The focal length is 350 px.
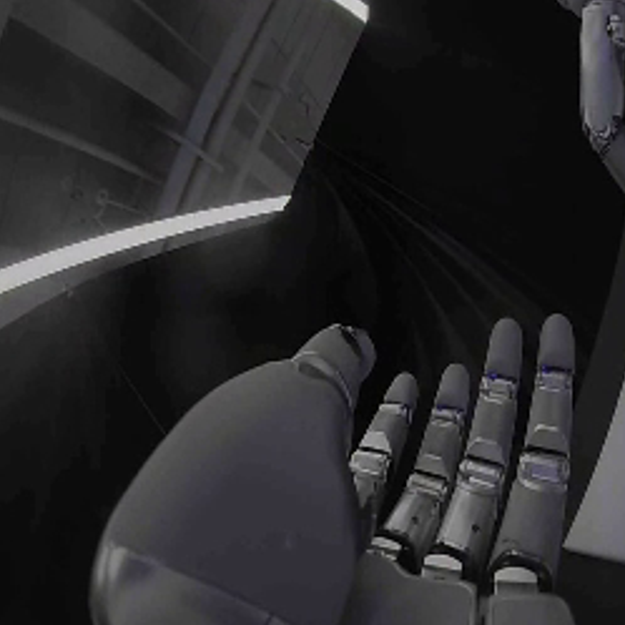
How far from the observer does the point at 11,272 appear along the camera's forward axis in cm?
101.4

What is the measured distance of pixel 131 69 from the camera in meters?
1.79

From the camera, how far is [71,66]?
146.9 centimetres

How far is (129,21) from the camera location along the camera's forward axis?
160.4 cm
